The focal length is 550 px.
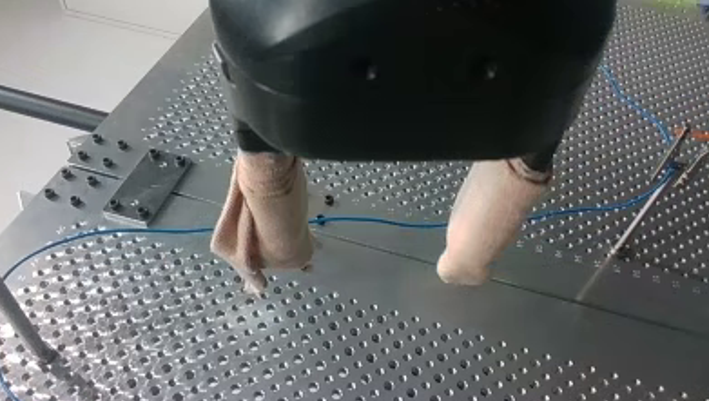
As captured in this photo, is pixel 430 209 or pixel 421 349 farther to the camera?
pixel 430 209

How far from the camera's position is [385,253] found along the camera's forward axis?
1.805 feet

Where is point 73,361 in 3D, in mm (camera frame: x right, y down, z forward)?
(-227, 131, 443)

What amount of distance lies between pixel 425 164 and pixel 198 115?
278 millimetres

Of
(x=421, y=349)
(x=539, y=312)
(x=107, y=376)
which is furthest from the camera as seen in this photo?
(x=539, y=312)

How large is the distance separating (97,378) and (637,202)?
582 millimetres

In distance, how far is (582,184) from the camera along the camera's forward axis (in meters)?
0.648

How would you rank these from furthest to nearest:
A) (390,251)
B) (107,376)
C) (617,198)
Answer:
(617,198) > (390,251) > (107,376)

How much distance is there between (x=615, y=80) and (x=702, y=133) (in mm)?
137

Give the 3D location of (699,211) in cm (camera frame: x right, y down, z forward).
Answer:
(39.8, 1.3, 64.1)

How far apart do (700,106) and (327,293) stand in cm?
62.8

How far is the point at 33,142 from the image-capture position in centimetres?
166.9

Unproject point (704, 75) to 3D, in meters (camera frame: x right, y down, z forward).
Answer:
(0.532, -0.190, 0.848)

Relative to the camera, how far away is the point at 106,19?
2.029 m

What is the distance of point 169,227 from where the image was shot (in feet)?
1.792

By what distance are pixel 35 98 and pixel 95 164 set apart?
0.191m

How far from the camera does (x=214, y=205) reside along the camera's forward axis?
0.572 meters

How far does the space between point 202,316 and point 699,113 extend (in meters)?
0.720

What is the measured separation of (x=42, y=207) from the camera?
1.798ft

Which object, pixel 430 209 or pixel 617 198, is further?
pixel 617 198

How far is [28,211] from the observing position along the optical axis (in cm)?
54.4

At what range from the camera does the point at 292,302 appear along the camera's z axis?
1.646 feet

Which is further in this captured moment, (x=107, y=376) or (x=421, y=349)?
(x=421, y=349)
